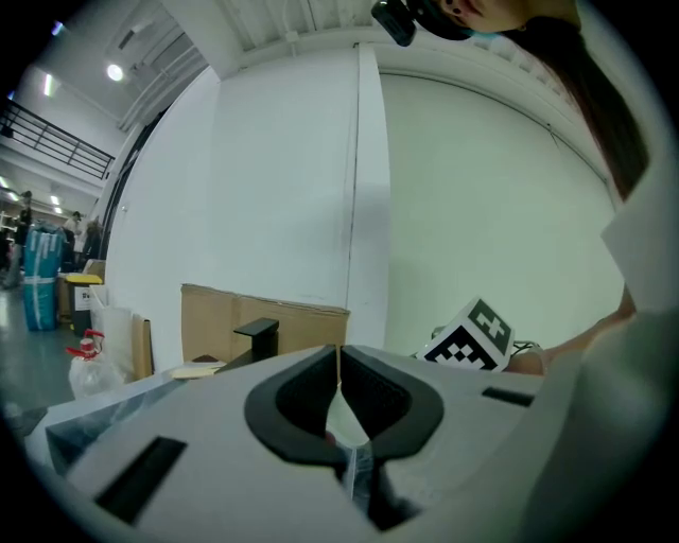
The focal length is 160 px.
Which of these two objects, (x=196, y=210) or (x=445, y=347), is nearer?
(x=445, y=347)

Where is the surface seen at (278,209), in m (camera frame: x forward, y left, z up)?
(0.448, 0.180, 0.178)

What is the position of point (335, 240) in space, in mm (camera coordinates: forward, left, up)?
(410, 7, 74)

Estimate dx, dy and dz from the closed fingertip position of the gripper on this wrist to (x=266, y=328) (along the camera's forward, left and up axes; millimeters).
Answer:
(168, 143, -60)

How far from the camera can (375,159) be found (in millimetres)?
405

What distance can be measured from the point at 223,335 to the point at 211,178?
62.7cm

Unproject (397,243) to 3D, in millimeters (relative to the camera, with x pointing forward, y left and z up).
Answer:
(595, -229, 98)

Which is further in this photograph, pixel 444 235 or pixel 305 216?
pixel 444 235

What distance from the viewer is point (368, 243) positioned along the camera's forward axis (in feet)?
1.25

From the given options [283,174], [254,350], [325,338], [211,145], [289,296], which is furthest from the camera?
[211,145]

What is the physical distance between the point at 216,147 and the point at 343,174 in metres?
0.68

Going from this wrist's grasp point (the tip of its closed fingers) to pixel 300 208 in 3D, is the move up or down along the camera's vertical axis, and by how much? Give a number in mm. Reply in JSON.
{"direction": "up", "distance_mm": 227}

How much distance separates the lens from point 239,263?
44.6 cm

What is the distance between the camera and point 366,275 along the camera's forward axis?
0.38 m

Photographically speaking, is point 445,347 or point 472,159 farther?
point 472,159

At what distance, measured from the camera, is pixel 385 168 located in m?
0.40

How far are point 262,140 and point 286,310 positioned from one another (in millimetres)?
655

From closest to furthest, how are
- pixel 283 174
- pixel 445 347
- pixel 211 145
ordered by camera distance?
1. pixel 445 347
2. pixel 283 174
3. pixel 211 145

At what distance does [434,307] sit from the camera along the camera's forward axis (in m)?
0.56

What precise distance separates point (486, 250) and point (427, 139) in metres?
0.62

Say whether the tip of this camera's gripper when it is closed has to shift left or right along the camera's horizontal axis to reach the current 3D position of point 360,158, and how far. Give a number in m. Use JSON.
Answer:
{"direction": "right", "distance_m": 0.056}

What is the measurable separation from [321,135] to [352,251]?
0.45 meters

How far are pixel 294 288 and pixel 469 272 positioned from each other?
2.212 ft

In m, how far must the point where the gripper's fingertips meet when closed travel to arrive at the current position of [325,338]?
0.28

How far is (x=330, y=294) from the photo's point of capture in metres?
0.39

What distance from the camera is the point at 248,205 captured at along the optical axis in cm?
46.8

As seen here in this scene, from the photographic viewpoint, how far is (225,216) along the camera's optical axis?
1.569 ft
